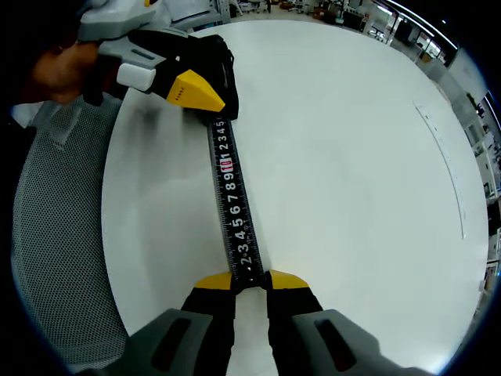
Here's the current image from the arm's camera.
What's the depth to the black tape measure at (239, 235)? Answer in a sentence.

From the lens, the black tape measure at (239, 235) is about 11.9 cm away.

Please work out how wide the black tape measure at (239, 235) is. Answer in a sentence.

The width of the black tape measure at (239, 235) is 2.2 cm.

